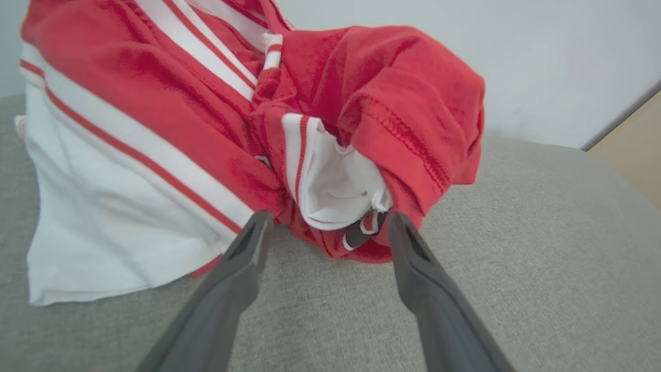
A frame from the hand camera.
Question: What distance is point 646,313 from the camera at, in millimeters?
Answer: 222 mm

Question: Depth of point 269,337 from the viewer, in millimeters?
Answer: 129 mm

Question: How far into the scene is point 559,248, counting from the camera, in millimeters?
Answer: 243 mm

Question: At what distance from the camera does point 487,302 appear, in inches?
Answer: 7.0 in

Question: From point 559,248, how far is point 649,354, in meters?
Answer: 0.095 m

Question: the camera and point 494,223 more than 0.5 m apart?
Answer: No

